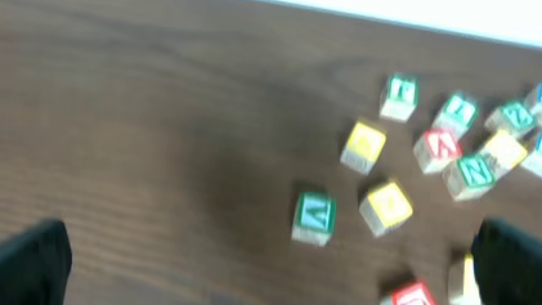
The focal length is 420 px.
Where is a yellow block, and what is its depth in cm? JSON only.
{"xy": [389, 202], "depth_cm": 35.8}
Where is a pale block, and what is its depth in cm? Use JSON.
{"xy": [366, 139], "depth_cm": 39.1}
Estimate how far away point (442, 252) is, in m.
0.365
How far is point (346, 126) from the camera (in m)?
0.434
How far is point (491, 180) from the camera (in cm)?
37.6
